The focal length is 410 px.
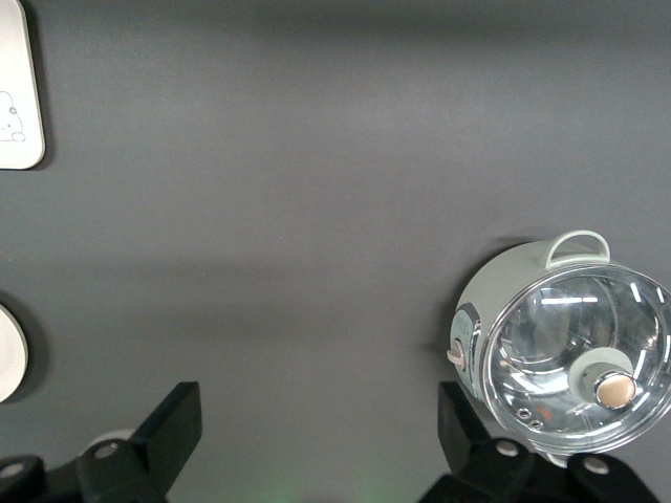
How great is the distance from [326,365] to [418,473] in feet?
0.801

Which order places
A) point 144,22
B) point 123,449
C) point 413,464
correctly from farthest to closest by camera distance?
point 413,464 → point 144,22 → point 123,449

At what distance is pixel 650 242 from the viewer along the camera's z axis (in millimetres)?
562

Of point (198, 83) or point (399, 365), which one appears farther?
point (399, 365)

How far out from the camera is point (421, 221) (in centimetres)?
55.9

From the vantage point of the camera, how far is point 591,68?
510 mm

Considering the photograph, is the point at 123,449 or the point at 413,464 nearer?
the point at 123,449

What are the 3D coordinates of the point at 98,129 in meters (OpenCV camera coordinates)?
(-0.319, -0.165, 0.534)

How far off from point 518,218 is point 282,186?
1.070 ft

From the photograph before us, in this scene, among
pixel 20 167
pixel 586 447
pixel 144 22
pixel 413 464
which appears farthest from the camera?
pixel 413 464

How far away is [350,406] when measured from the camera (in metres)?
0.627

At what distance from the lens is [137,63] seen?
0.515m

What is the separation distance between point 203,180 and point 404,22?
328 millimetres

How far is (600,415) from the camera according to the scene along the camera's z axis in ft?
1.557

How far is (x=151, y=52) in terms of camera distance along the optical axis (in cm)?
51.1

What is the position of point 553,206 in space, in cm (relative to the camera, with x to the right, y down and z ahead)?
(29.4, -6.3, 55.2)

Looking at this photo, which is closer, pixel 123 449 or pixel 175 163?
pixel 123 449

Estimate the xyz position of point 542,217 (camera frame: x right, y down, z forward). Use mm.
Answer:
(281, -49, 555)

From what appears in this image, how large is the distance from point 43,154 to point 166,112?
0.593 feet

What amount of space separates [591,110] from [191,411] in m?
0.589

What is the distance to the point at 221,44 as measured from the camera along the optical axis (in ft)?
1.668

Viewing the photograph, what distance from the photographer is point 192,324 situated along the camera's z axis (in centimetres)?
59.8

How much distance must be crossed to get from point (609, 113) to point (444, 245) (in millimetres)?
271
